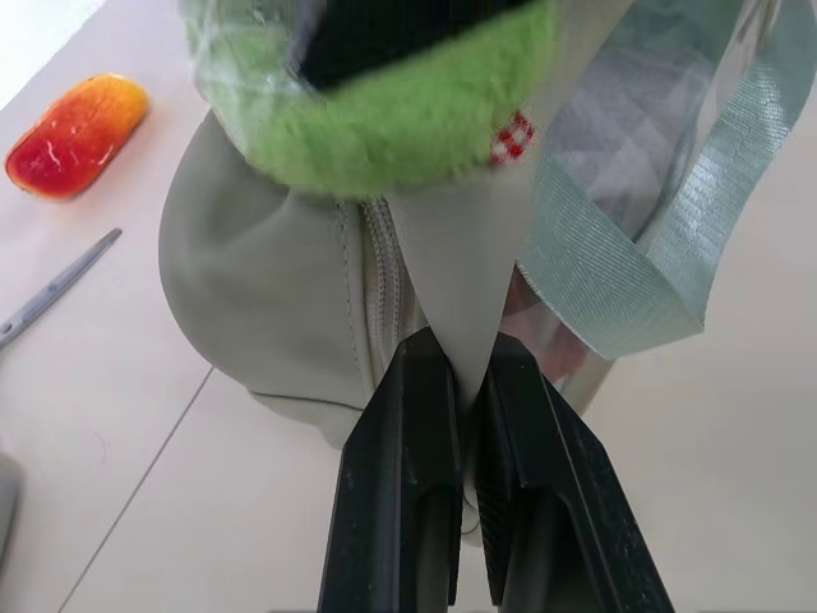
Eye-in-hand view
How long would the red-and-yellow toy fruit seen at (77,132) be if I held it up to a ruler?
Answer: Approximately 113 millimeters
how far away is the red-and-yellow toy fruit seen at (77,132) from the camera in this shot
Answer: Approximately 357 millimeters
